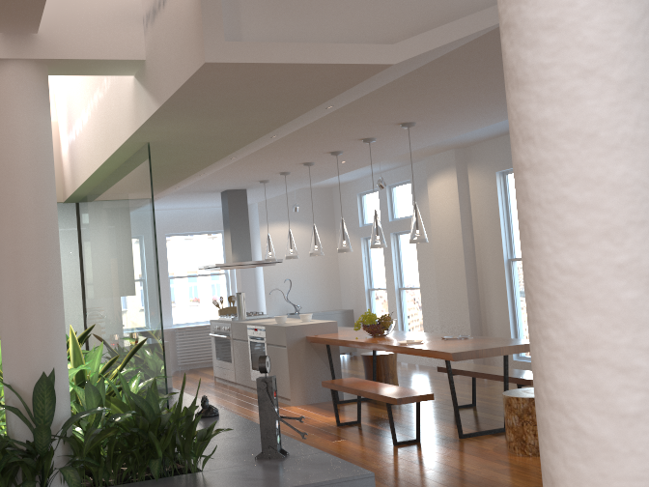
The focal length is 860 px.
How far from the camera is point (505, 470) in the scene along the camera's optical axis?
5.63 m

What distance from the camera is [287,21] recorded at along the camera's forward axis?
3.79m

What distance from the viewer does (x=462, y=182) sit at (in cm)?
1038

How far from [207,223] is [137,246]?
26.0 ft

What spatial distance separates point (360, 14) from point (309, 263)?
993cm

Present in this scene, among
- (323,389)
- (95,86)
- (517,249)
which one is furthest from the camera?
(517,249)

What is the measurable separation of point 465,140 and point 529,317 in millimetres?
9312

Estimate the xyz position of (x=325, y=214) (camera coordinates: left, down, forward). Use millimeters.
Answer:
(-19, -479, 13930)

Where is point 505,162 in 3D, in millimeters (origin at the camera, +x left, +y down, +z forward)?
(-2008, -898, 9659)

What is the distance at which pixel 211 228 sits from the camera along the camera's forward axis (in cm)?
1371

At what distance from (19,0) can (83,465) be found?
2221 mm

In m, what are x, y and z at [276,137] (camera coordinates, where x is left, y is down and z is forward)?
(0.38, -0.83, 6.74)

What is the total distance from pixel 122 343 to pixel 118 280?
0.49 meters

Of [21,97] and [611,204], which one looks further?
[21,97]

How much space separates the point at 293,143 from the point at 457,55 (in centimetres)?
292

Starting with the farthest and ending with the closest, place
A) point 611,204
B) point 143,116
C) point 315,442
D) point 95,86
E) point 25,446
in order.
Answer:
point 315,442 → point 95,86 → point 143,116 → point 25,446 → point 611,204

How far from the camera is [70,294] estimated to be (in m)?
8.51

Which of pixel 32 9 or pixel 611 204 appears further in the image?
pixel 32 9

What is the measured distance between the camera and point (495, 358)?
397 inches

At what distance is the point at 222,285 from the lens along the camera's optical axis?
544 inches

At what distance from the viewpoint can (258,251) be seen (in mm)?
13583

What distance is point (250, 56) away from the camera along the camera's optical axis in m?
3.57
